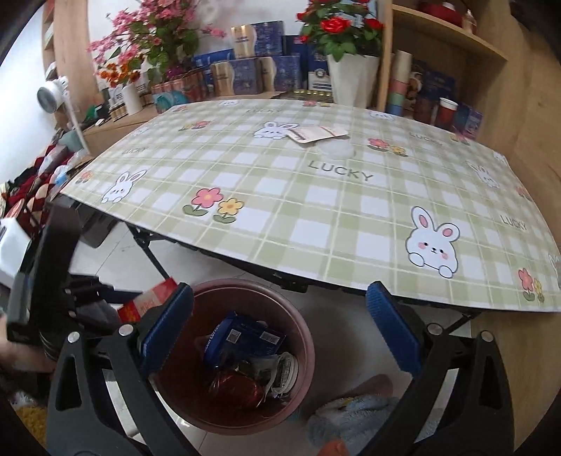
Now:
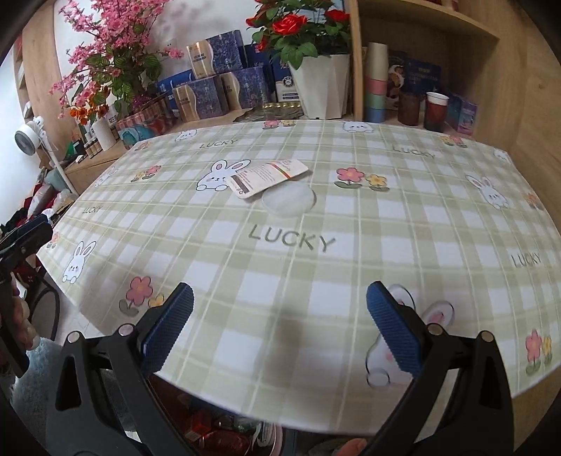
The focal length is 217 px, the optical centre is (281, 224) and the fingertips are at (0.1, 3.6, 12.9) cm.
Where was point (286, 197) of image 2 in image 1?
[335, 147]
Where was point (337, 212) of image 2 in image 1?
[372, 161]
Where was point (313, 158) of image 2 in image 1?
[349, 129]
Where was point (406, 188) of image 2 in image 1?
[420, 158]
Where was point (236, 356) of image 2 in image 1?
[310, 236]
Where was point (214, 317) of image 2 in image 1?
[288, 211]
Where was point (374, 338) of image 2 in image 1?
[409, 232]
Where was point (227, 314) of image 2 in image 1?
[299, 209]
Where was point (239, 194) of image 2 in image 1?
[298, 140]
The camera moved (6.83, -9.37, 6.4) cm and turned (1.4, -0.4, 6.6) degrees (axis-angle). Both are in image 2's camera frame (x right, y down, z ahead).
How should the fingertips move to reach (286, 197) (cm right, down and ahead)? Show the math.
Match in image 1: (335, 147)
Lens distortion: too large to triangulate
Estimated depth ≈ 27.4 cm
Right of the camera = (x - centre x) * depth / focal length = (286 - 281) * 27.4 / 217 = 0.6 cm
Down from the camera = (y - centre y) * depth / focal length = (197 - 224) * 27.4 / 217 = -3.4 cm
From the fingertips = (right, down, depth) - fingertips = (0.6, -3.4, 27.4) - (0.1, 3.6, 12.9) = (0.5, -7.0, 14.5) cm
Would the fingertips close on that exact spot? no
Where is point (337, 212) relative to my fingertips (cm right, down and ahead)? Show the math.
Match in image 1: (372, 161)
Lens distortion: too large to triangulate
Estimated depth ≈ 25.0 cm
Right of the camera ≈ 6.7 cm
Down from the camera ≈ -1.5 cm
From the fingertips = (right, down, depth) - fingertips = (6.7, -1.5, 25.0) - (0.1, 3.6, 12.9) = (6.6, -5.1, 12.1) cm
Would the fingertips close on that exact spot? no
